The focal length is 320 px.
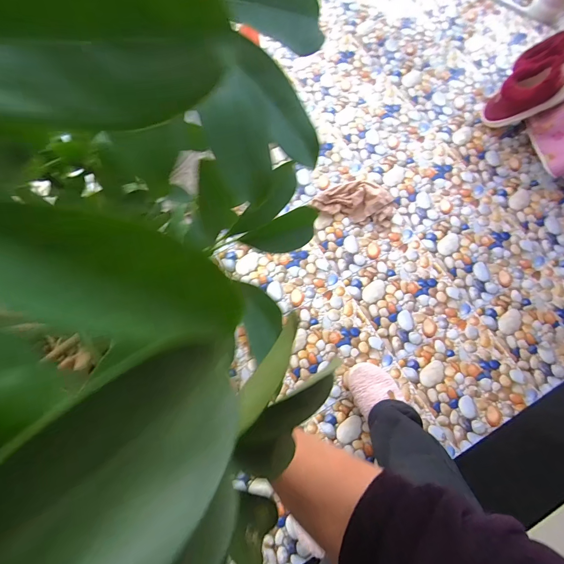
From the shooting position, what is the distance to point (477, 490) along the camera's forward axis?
3.605 ft

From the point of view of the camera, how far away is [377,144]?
1169mm

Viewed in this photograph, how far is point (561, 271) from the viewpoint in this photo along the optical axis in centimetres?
101.9

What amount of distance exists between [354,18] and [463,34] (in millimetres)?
429

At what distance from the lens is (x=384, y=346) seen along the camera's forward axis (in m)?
0.981

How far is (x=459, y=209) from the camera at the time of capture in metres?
1.077

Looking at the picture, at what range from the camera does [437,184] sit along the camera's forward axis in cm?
110.0

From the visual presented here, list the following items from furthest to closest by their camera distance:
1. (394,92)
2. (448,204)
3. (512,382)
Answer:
(394,92), (448,204), (512,382)

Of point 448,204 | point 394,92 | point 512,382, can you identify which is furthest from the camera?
point 394,92

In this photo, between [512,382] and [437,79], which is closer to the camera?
[512,382]

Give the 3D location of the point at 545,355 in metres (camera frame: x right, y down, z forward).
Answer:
(0.782, 0.219, 0.956)

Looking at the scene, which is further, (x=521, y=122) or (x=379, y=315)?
(x=521, y=122)

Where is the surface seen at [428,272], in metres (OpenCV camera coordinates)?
(0.465, -0.029, 1.023)

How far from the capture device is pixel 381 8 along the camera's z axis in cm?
129.6

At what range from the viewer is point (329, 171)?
1.125 meters

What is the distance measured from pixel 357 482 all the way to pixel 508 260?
1048 mm

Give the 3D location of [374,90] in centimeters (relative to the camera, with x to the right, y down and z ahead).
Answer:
(34.8, -71.7, 120.7)

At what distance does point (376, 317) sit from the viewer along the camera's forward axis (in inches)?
39.50

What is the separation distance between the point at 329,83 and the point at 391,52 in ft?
0.888

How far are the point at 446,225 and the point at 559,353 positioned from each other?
503mm

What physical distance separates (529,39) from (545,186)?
61.9 cm

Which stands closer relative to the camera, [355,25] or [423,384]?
[423,384]

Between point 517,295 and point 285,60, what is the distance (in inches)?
47.69
